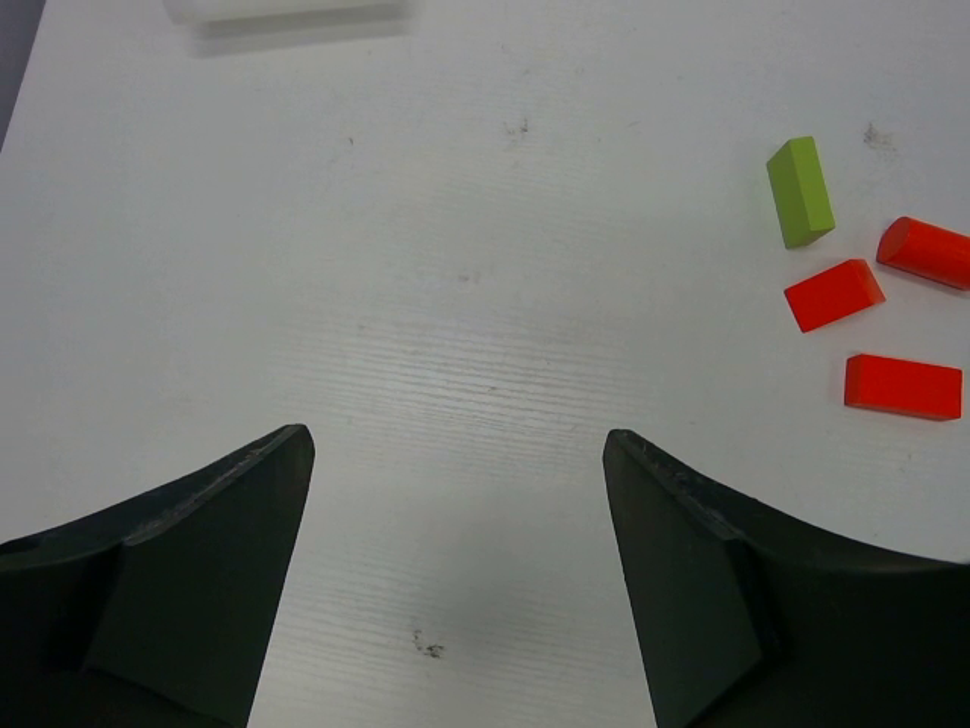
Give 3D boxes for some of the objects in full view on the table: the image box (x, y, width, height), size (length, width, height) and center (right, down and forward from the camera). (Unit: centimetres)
green rectangular block: [767, 136, 68, 113], [5.1, 1.7, 2.5], [16.0, -8.5, 30.4] cm
red rectangular block: [785, 259, 100, 73], [3.8, 2.5, 1.8], [17.6, -3.5, 30.0] cm

